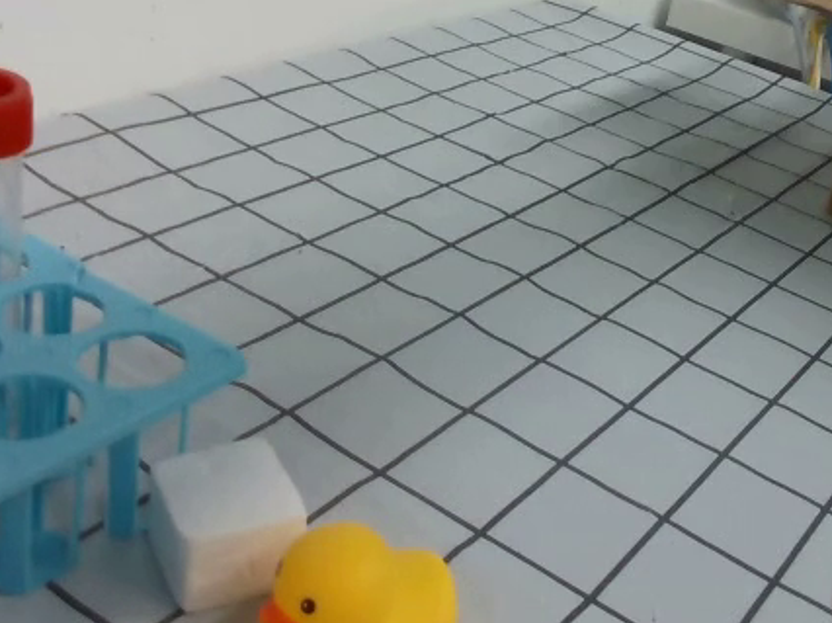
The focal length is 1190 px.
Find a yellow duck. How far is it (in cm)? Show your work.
Location: (358, 608)
Opposite edges: (260, 613), (457, 613)
Size in the image = 457 - 260 = 197 px
Real size ≈ 5.0 cm
Distance = focal length · real size / size in the image = 1190 · 5.0 / 197 = 30.2 cm
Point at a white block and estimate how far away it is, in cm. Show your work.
Location: (225, 520)
Opposite edges: (150, 547), (300, 497)
Size in the image = √((300 - 150)² + (547 - 497)²) = 158 px
Real size ≈ 4.2 cm
Distance = focal length · real size / size in the image = 1190 · 4.2 / 158 = 31.6 cm
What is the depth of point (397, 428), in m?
0.396
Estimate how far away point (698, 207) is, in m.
0.625
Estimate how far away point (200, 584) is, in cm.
30.3
